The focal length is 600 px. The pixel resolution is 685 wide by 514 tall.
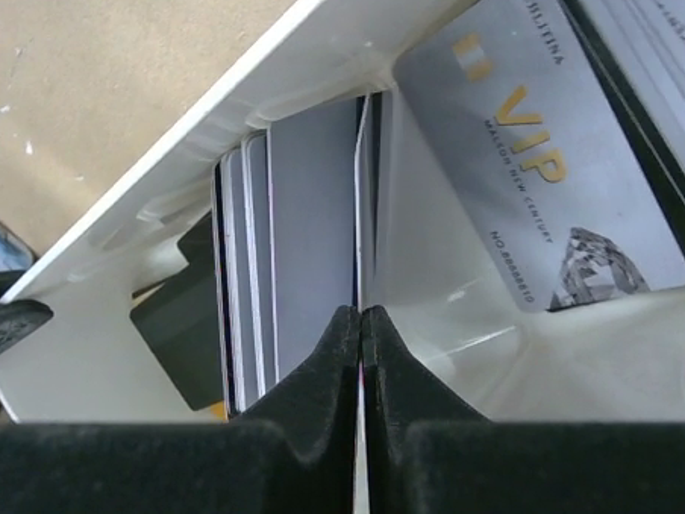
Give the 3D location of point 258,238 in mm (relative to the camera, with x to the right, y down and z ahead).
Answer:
(-22, -5, 159)

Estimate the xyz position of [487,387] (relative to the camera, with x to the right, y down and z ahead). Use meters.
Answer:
(0.051, 0.046, 0.207)

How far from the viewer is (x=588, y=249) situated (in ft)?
0.52

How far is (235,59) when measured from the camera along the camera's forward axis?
213mm

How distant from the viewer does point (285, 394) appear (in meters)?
0.09

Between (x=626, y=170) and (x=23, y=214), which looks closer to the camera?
(x=626, y=170)

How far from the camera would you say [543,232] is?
0.542 ft

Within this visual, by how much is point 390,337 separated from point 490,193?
73mm

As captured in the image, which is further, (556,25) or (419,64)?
(419,64)

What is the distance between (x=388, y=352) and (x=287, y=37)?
0.06 metres

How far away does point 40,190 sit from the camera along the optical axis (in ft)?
1.02

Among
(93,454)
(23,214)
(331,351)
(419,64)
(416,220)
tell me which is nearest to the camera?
(93,454)

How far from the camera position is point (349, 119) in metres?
0.17

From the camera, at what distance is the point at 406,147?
0.19 m

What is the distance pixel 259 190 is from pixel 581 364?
0.373ft

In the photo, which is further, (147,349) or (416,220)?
(147,349)

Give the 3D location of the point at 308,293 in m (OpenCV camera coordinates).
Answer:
(-0.009, 0.010, 0.169)

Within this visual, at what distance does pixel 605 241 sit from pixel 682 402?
0.06 meters

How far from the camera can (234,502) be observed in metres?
0.03

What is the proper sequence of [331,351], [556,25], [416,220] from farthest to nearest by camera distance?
[416,220]
[556,25]
[331,351]

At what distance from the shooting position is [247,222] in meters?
0.16

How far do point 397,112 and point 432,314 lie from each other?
0.230 ft

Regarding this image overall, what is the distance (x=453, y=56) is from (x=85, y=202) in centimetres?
20.8
